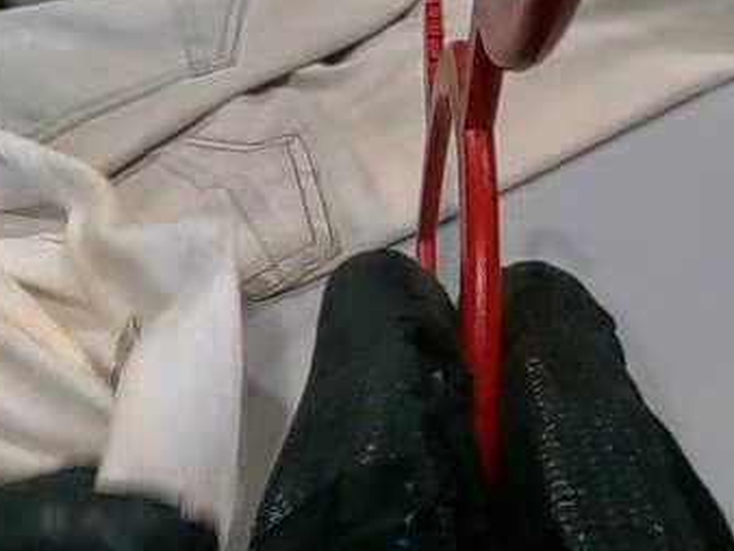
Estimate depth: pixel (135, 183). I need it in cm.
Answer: about 37.4 cm
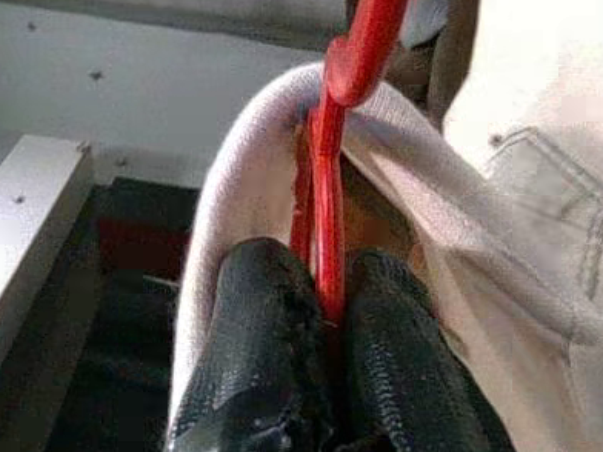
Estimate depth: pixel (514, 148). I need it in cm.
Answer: about 39.2 cm
